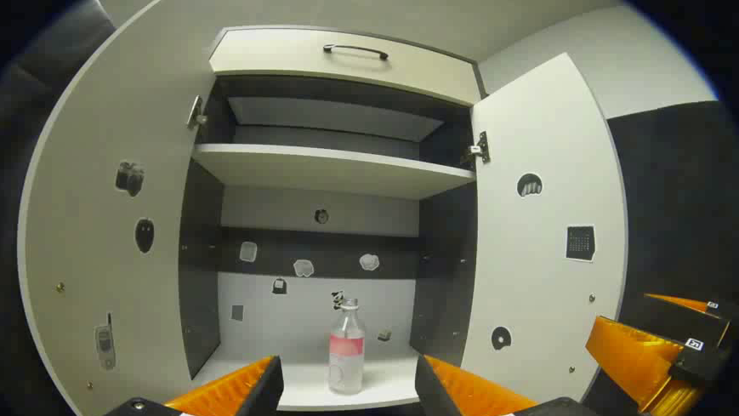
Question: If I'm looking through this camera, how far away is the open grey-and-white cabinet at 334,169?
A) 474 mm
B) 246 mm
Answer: A)

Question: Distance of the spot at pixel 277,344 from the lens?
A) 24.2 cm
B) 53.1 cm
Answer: B)

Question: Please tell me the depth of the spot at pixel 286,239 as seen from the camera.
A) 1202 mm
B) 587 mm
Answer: B)

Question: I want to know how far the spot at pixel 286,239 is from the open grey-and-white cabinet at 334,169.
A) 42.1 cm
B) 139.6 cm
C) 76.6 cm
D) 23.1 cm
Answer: D)

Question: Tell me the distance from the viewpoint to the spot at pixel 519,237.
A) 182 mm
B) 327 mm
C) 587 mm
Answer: B)

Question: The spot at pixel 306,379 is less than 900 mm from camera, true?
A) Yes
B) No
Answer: A)

